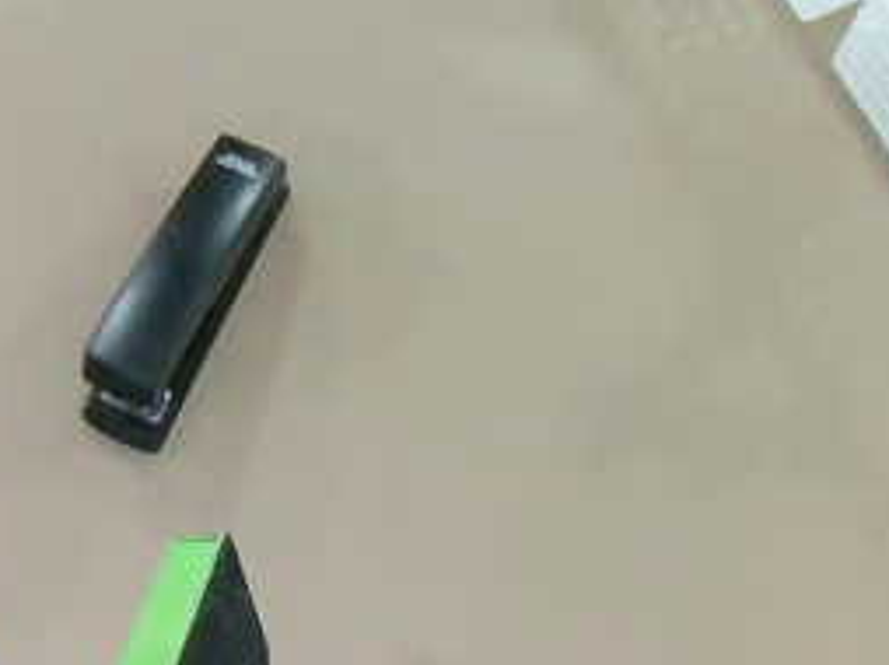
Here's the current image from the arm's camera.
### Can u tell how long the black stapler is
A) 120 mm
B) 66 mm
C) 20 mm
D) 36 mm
A

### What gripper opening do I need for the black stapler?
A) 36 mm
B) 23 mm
A

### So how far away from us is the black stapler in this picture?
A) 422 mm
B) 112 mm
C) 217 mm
A

